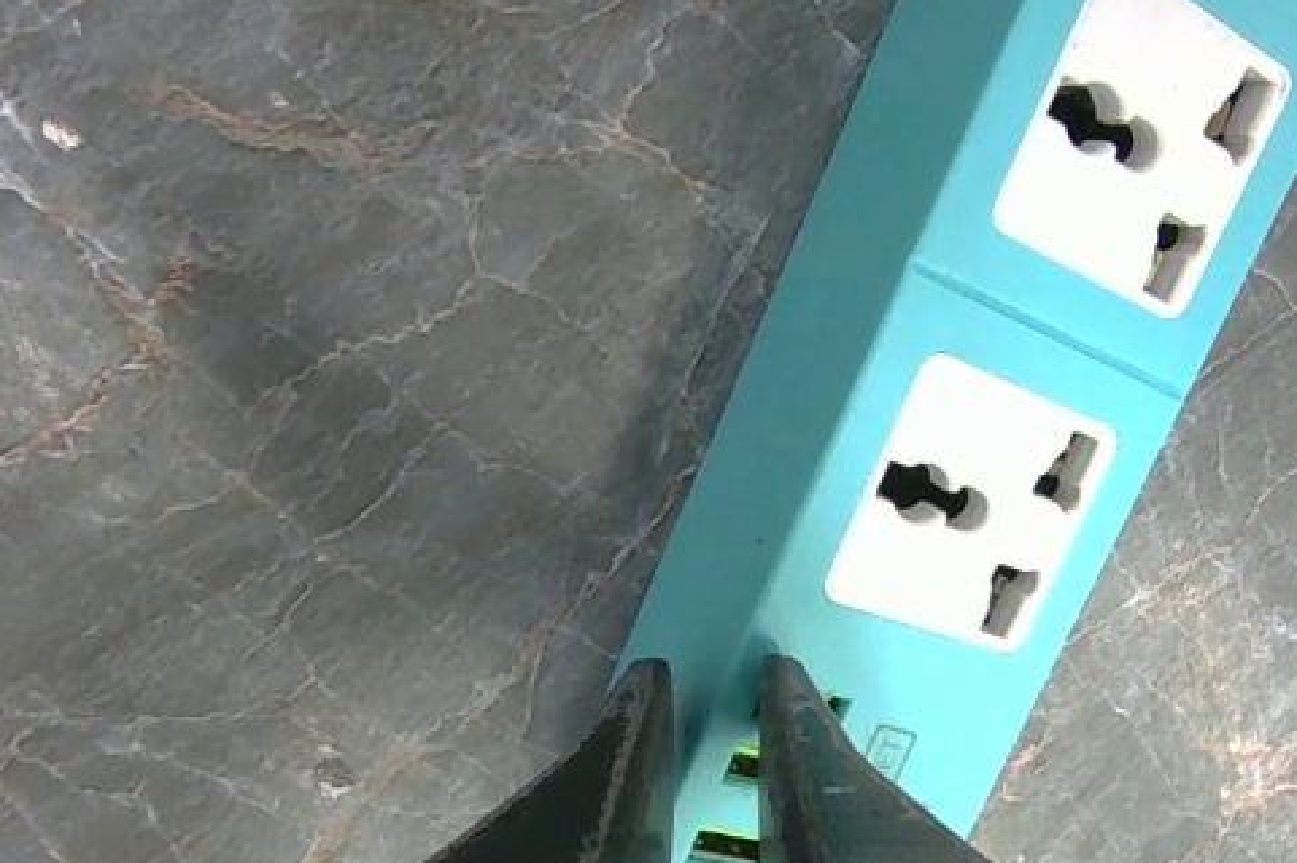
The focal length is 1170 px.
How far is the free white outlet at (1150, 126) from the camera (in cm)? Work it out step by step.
Actual size ~ 3.3 cm
Edges: (1082, 274), (1203, 12)
Apparent size = sqrt((1203 - 1082)**2 + (274 - 12)**2) = 289 px
Depth = focal length * actual size / apparent size = 1170 * 3.3 / 289 = 13.4 cm
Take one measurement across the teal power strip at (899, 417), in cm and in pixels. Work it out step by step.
Actual size ~ 5.5 cm
Edges: (751, 354), (1125, 515)
Apparent size = sqrt((1125 - 751)**2 + (515 - 354)**2) = 407 px
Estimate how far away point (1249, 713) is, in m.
0.23
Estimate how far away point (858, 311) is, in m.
0.14
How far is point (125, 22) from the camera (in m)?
0.13
